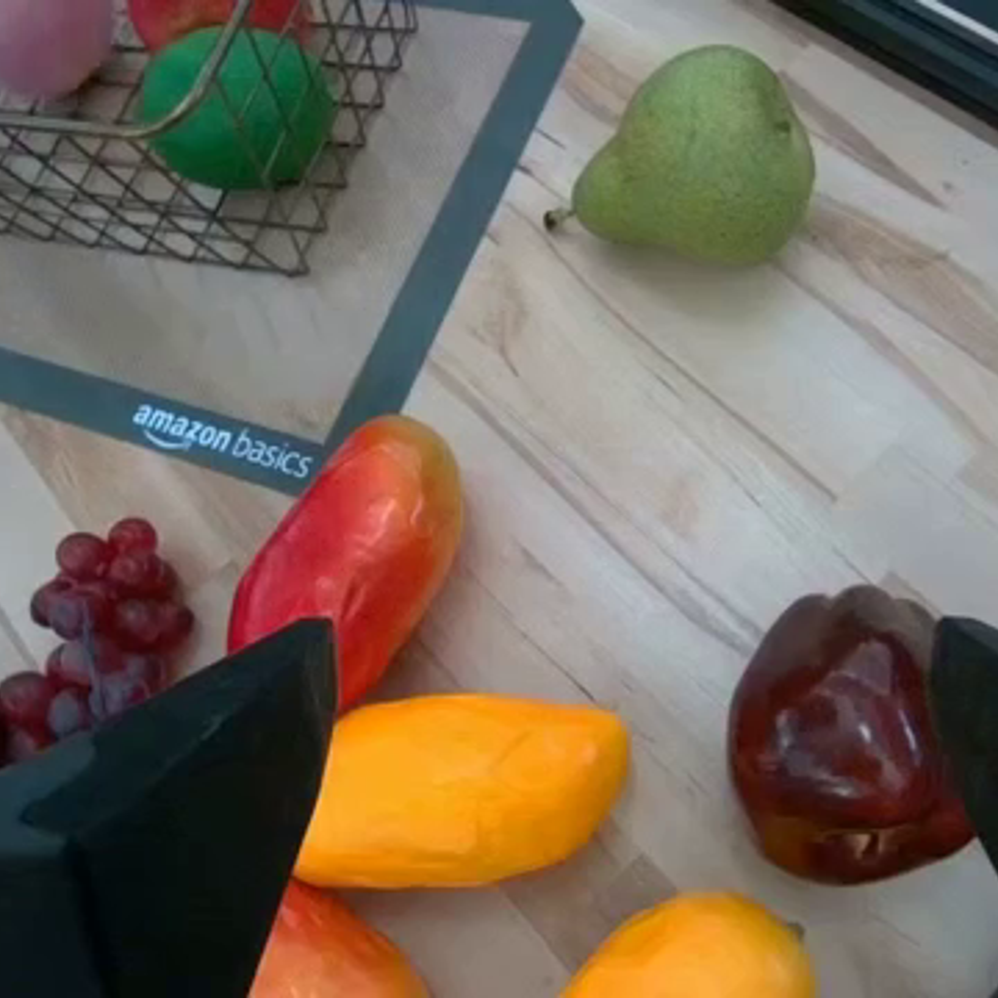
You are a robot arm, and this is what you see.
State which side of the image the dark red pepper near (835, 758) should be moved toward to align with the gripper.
left
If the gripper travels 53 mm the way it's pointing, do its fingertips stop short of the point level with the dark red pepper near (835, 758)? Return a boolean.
true
